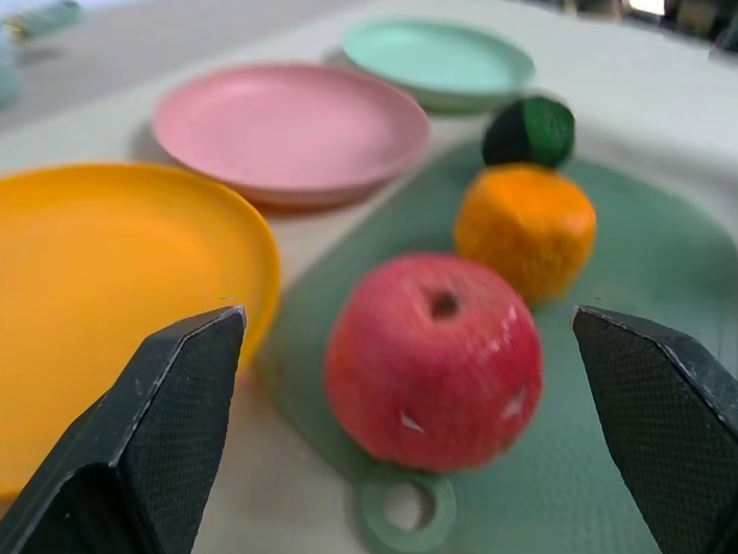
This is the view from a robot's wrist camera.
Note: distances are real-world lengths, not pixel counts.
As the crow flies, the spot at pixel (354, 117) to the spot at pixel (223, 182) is 0.150 m.
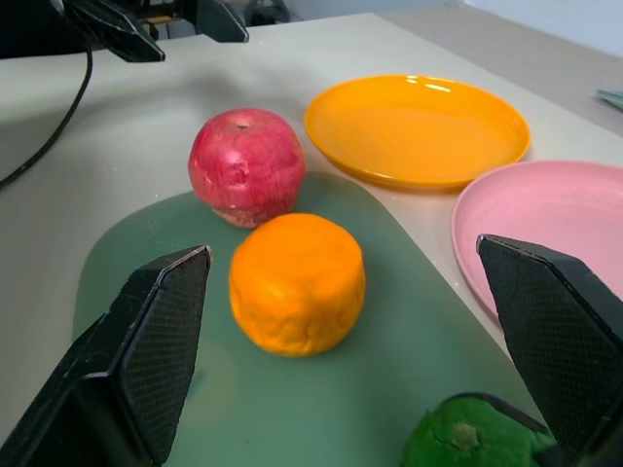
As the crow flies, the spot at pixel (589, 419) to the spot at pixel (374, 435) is 0.125 m.
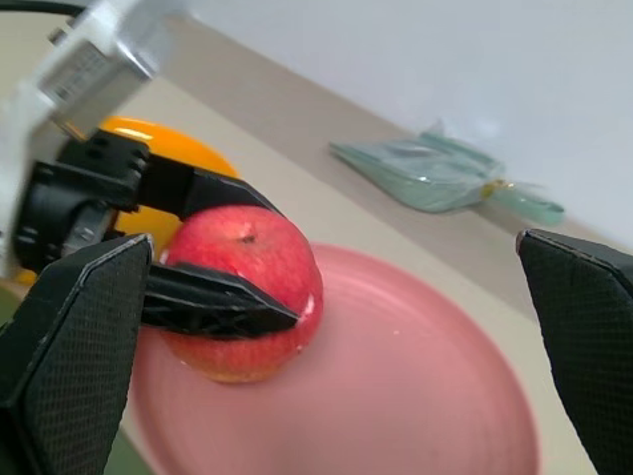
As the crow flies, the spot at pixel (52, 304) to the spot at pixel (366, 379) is 0.239 m.
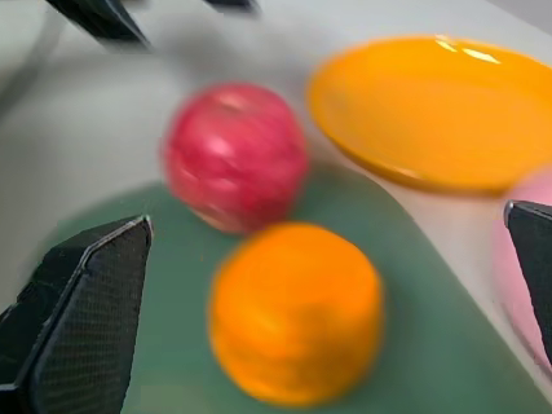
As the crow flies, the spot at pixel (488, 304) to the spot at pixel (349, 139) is 0.151 m.
